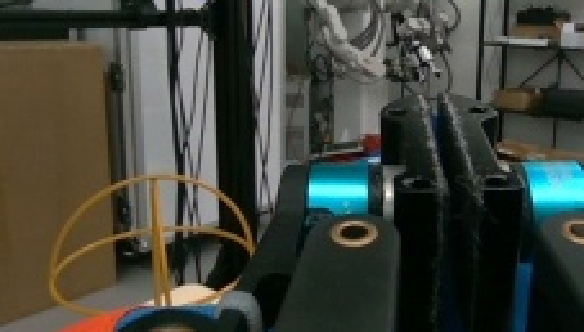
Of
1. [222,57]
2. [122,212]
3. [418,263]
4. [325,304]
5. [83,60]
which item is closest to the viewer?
[325,304]

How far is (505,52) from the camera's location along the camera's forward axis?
3318 millimetres

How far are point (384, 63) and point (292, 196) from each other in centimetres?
304.0

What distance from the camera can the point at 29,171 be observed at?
1931 mm

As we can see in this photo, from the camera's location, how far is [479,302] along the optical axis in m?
0.08

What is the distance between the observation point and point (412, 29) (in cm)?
312.6

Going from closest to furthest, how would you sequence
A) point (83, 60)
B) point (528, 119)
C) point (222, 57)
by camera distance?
point (222, 57) → point (83, 60) → point (528, 119)

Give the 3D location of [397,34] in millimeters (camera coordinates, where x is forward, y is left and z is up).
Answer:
(3230, -629, 781)

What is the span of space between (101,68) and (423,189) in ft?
6.74

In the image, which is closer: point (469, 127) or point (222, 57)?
point (469, 127)

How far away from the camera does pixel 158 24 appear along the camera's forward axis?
1.36m

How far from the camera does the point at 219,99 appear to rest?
1.54 metres

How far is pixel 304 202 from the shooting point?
0.09 metres

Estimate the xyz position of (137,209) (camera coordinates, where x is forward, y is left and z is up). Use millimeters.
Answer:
(2167, 549, -152)

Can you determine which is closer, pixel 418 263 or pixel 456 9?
pixel 418 263

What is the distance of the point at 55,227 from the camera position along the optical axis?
202.5 centimetres

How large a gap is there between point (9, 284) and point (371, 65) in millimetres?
1894

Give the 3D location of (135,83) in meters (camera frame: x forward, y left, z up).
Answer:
(2.003, 0.530, 0.288)

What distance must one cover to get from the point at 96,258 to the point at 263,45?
101.2 cm

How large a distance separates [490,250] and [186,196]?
1.35 metres

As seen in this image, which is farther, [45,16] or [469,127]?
[45,16]

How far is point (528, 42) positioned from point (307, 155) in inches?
54.76

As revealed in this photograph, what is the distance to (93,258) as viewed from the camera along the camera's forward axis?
7.059 feet
